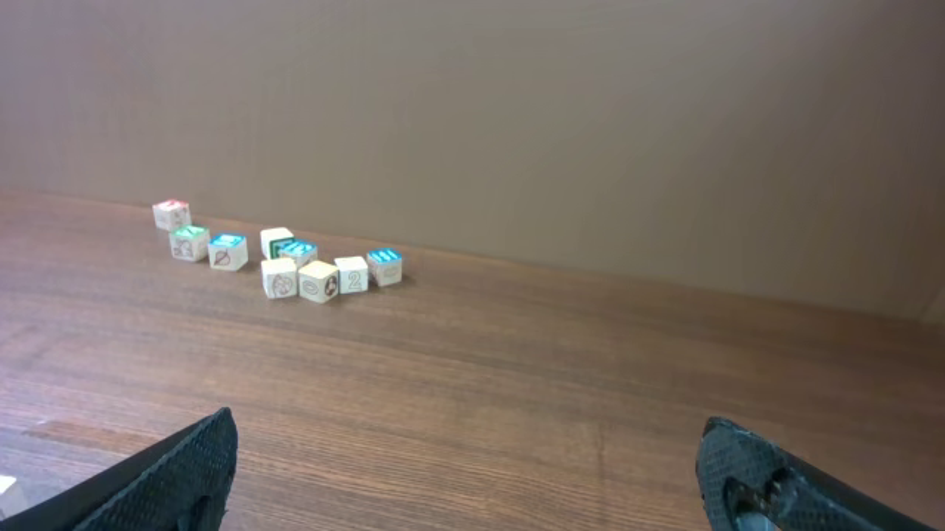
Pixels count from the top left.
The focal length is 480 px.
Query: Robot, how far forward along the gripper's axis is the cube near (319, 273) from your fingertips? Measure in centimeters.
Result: 36.5
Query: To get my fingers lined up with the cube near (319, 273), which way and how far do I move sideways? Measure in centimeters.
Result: 15.3 left
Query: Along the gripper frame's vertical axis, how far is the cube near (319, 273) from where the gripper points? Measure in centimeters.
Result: 13.9 down
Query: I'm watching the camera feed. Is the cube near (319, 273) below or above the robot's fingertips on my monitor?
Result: above
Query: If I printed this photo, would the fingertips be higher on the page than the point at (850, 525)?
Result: yes
